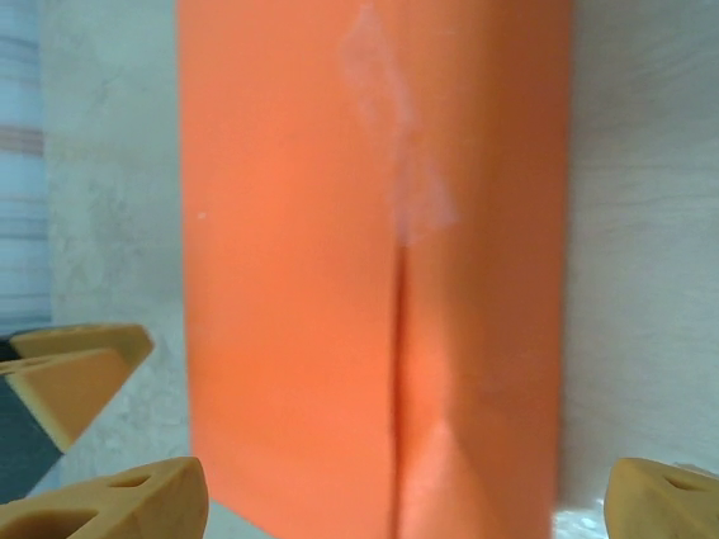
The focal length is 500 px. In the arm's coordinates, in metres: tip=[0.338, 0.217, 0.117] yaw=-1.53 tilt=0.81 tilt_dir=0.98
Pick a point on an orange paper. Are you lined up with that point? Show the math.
Orange paper: at (375, 145)
Where the gripper would land if lowered straight down: (604, 391)
Offset right in the image: about -0.037 m
Offset up in the image: about 0.077 m
Image right, in the arm's axes = (cos(yaw), sin(yaw)) = (cos(-1.53), sin(-1.53)) = (0.041, -0.999)
Image up, in the arm's axes = (-sin(yaw), cos(yaw)) = (0.999, 0.041)
Move = offset right * image right + offset up * image up = -0.037 * (0.041, -0.999) + 0.077 * (0.999, 0.041) = (0.075, 0.040) m
Goal = tip + move = (0.338, 0.217) + (0.075, 0.040) = (0.413, 0.257) m
Distance to move = sqrt(0.075^2 + 0.040^2) = 0.085 m
Lined up (within 0.02 m)? 0.085 >= 0.02, so no
